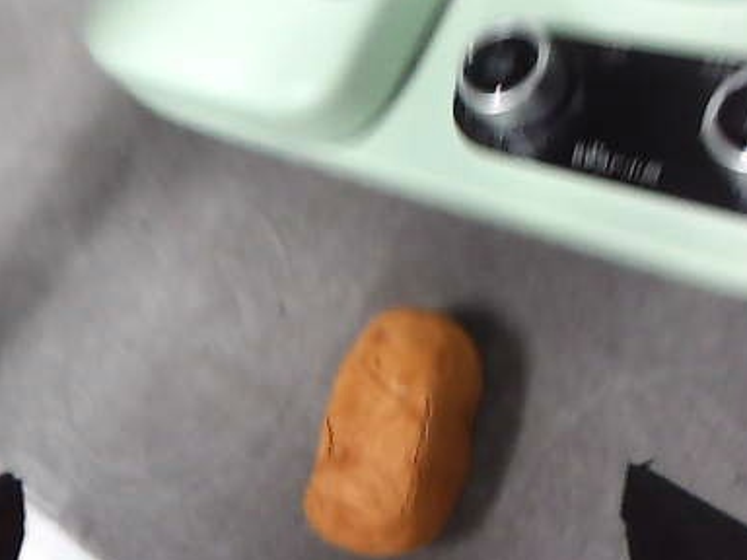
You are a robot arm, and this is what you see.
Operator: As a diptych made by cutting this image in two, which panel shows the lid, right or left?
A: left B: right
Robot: A: left
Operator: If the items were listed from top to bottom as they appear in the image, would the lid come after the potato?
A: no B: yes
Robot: A: no
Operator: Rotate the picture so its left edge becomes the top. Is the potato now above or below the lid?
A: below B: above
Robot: A: below
